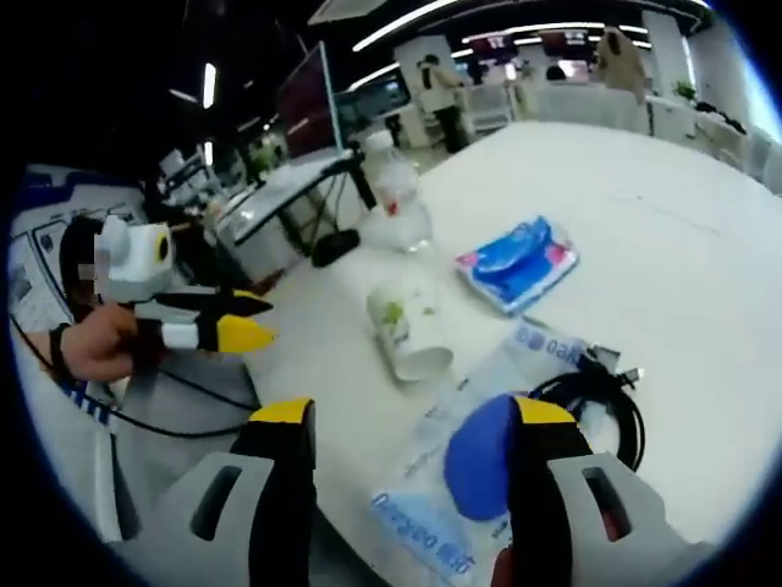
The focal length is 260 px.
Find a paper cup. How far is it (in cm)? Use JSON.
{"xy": [403, 308], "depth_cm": 21.7}
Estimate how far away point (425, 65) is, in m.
2.360
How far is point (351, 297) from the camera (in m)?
0.350
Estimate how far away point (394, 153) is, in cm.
29.8
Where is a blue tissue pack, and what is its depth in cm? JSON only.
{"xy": [519, 265], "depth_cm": 26.2}
